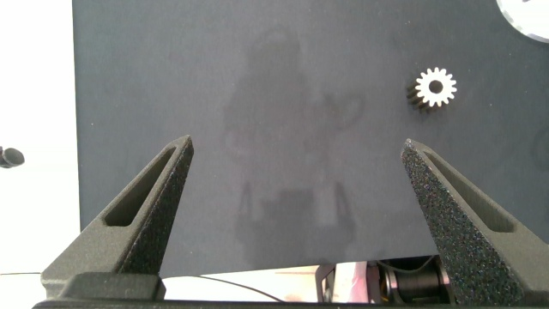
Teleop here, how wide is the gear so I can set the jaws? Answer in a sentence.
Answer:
A gripper closing on the gear needs an opening of about 4.0 cm.
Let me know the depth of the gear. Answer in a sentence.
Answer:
The estimated depth of the gear from the camera is 30.8 cm.
